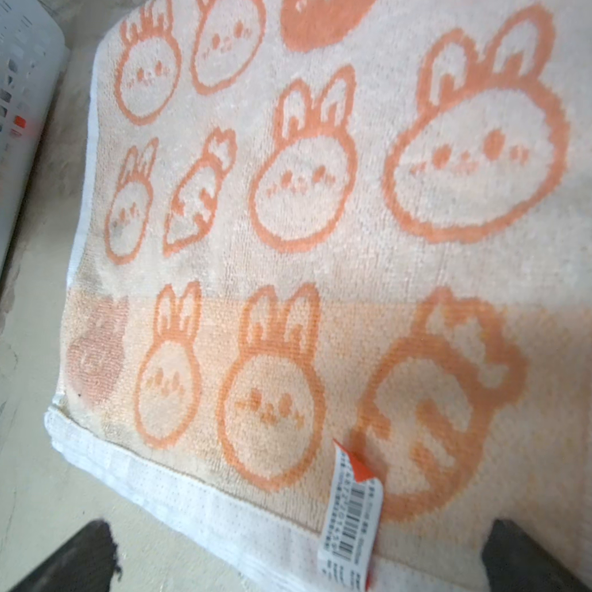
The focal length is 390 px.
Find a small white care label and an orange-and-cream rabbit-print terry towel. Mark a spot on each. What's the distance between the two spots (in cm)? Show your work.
Small white care label: pixel (351, 524), depth ≈ 11.8 cm
Orange-and-cream rabbit-print terry towel: pixel (362, 232), depth ≈ 12.8 cm
Gap across the image ≈ 8.5 cm
Depth gap = 12.8 - 11.8 = 1.0 cm
Distance = √(gap across the image² + depth gap²) = √(8.5² + 1.0²) = 8.6 cm
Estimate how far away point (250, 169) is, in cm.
16.3
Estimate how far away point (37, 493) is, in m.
0.234
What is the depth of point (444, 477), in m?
0.105
